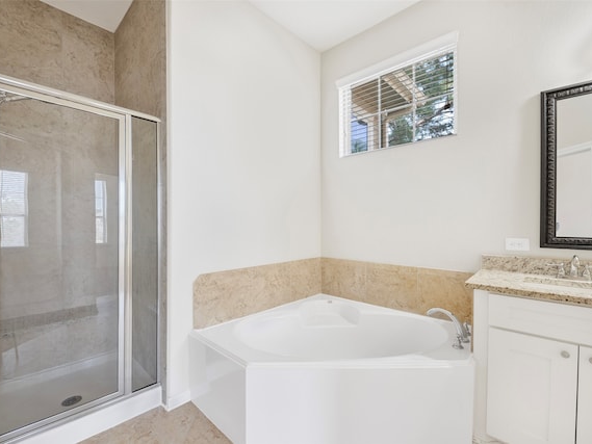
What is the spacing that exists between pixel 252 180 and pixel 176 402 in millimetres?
1641

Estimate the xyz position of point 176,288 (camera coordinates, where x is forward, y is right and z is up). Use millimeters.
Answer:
(1846, -786, -436)

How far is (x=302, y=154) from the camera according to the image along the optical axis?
2.70 metres

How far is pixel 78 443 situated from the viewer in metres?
1.56

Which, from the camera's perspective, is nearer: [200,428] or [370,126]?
[200,428]

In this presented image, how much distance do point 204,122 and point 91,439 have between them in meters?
2.04

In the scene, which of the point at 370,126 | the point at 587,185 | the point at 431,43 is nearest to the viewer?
the point at 587,185

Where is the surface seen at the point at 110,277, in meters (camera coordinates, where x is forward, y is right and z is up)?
(1.84, -1.22, -0.36)

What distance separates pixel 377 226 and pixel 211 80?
5.68 ft

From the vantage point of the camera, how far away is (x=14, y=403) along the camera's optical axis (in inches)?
59.5

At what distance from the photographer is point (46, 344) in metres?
1.74

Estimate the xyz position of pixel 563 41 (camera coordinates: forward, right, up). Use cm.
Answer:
(169, 155, 105)

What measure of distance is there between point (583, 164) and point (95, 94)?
3696 millimetres

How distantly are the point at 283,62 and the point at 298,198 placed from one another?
121 centimetres

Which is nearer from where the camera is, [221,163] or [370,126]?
[221,163]

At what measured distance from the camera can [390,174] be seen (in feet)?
7.84

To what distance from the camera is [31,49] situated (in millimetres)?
2239

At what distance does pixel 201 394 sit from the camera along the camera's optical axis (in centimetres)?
182

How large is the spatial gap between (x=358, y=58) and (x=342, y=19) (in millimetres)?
343

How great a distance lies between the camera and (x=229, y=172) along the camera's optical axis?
6.95ft

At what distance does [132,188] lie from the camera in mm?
1884

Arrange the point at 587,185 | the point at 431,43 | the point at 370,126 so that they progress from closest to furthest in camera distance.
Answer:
the point at 587,185, the point at 431,43, the point at 370,126
